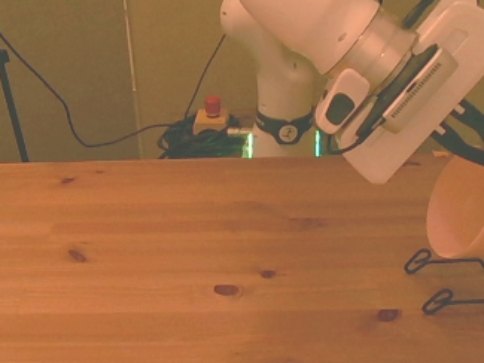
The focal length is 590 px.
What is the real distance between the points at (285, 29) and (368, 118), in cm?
12.5
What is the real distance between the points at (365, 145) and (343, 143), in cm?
2.6
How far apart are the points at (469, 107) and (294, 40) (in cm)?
19.2
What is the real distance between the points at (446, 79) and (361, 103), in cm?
8.6
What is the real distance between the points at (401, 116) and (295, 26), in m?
0.144
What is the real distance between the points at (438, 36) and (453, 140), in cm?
10.8
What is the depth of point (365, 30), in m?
0.564
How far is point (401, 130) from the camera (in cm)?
60.7
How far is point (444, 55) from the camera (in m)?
0.581
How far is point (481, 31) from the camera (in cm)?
56.7
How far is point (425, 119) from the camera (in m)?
0.600
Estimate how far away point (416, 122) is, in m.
0.602
